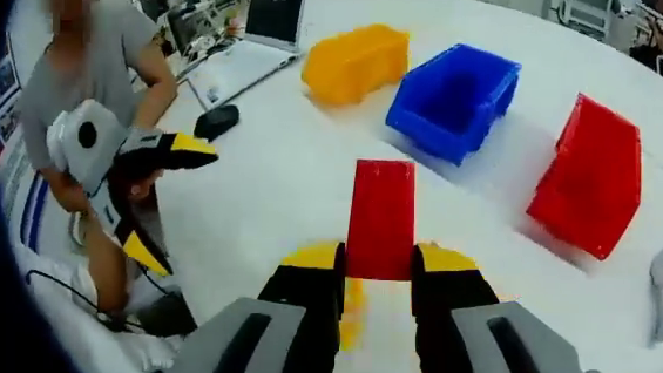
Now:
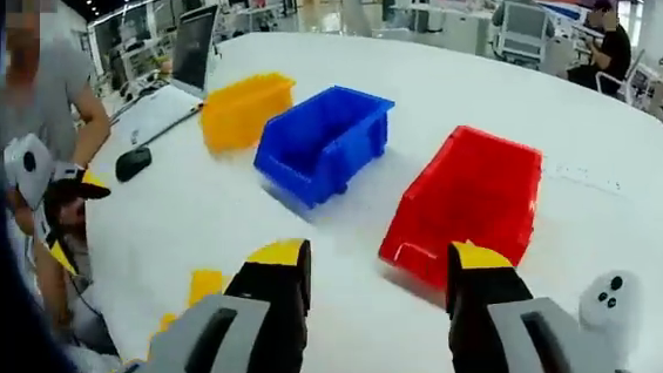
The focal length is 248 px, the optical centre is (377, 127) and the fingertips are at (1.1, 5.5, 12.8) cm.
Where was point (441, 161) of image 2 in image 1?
[575, 126]
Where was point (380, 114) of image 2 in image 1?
[514, 75]
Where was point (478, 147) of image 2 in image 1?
[597, 116]
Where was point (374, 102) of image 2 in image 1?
[503, 63]
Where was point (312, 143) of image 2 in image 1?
[448, 100]
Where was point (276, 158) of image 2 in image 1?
[415, 114]
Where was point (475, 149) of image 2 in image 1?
[596, 118]
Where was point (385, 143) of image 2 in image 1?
[509, 104]
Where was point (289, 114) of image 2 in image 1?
[424, 69]
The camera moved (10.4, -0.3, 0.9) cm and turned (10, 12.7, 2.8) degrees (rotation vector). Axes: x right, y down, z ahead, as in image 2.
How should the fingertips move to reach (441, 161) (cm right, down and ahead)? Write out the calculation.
Same point in image 1: (575, 126)
Lens distortion: too large to triangulate
Estimated depth ≈ 23.2 cm
Right of the camera ≈ 6.2 cm
Down from the camera ≈ 3.3 cm
From the fingertips = (right, down, depth) - fingertips = (6.2, 3.3, 23.2) - (1.1, 5.5, 12.8) = (5.1, -2.2, 10.4) cm
Between the fingers? no
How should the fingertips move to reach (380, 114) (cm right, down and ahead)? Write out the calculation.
Same point in image 1: (514, 75)
Lens distortion: too large to triangulate
Estimated depth ≈ 31.3 cm
Right of the camera = (x - centre x) · depth / focal length = (380 - 377) · 31.3 / 248 = 0.4 cm
Down from the camera = (y - centre y) · depth / focal length = (114 - 127) · 31.3 / 248 = -1.6 cm
From the fingertips = (right, down, depth) - fingertips = (0.4, -1.6, 31.3) - (1.1, 5.5, 12.8) = (-0.7, -7.1, 18.5) cm
Between the fingers? no
